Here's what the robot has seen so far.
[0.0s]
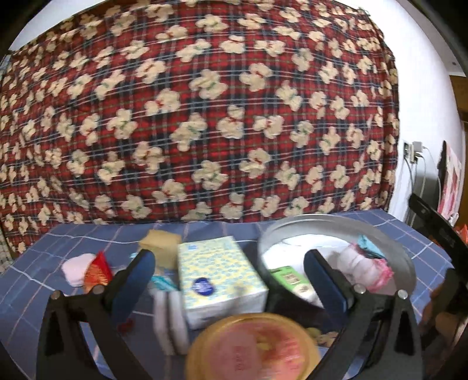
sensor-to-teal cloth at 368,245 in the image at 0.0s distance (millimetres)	231
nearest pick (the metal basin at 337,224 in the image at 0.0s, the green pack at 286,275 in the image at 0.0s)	green pack
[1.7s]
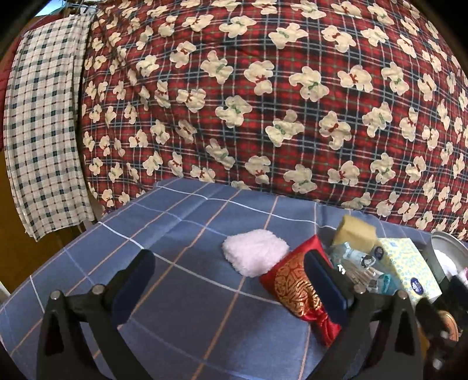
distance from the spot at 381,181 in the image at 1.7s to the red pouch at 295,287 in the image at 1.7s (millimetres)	337
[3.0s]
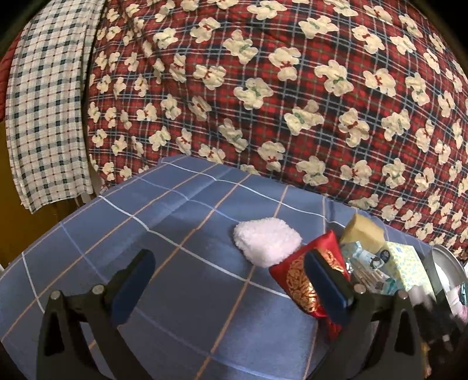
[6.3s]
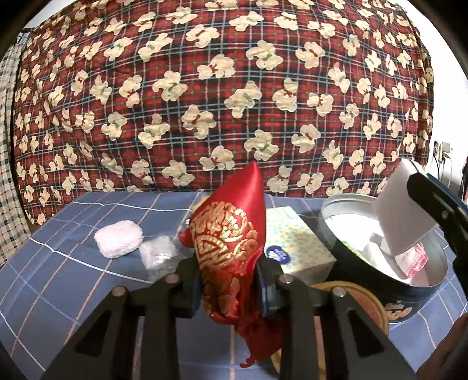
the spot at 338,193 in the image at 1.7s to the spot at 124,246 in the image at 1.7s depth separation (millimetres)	120
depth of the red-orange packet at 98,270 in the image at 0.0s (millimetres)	182
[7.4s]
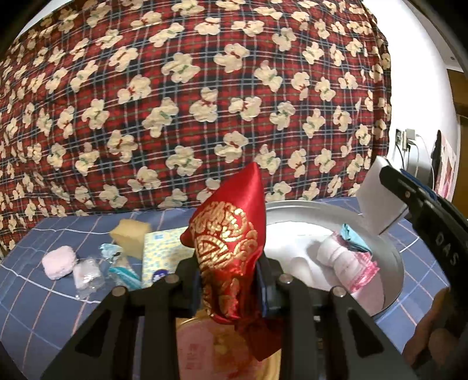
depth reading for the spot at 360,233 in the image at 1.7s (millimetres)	207
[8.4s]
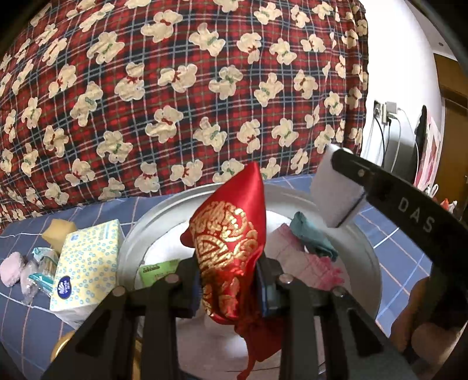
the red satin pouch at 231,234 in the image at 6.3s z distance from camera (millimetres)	88
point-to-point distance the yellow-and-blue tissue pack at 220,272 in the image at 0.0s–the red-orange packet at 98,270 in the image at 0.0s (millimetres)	169
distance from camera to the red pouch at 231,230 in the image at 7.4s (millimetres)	89
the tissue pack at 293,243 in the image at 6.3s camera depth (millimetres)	192
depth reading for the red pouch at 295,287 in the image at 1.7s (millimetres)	156
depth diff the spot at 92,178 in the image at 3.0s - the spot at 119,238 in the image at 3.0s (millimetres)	423
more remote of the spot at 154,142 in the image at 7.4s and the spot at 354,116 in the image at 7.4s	spot at 354,116 in the image at 7.4s
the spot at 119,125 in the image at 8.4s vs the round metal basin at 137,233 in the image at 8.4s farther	spot at 119,125 in the image at 8.4s
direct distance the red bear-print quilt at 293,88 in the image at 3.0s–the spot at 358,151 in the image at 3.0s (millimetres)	181
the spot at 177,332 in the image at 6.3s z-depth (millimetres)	138
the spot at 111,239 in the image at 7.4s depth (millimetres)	305
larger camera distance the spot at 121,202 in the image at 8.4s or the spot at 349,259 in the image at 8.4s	spot at 121,202 in the image at 8.4s
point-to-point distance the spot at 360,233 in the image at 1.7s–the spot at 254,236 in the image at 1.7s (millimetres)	160
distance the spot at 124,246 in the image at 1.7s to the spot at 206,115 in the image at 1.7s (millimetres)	310
